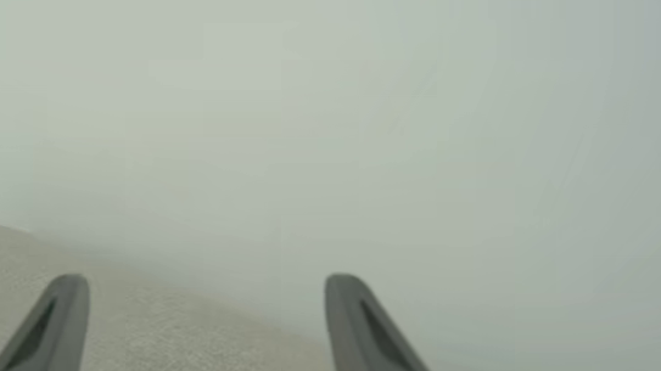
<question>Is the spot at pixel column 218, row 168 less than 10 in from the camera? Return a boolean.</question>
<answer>False</answer>
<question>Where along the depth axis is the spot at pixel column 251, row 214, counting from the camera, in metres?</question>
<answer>Relative to the camera, the spot at pixel column 251, row 214 sits at a depth of 0.583 m.</answer>
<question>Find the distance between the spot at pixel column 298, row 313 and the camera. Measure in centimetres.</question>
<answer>The spot at pixel column 298, row 313 sits 58.9 cm from the camera.</answer>
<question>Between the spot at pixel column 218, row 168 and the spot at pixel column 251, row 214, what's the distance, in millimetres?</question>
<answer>As the crow flies, the spot at pixel column 218, row 168 to the spot at pixel column 251, row 214 is 56 mm.</answer>
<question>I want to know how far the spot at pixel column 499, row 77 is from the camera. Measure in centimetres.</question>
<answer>The spot at pixel column 499, row 77 appears at a camera distance of 47.3 cm.</answer>
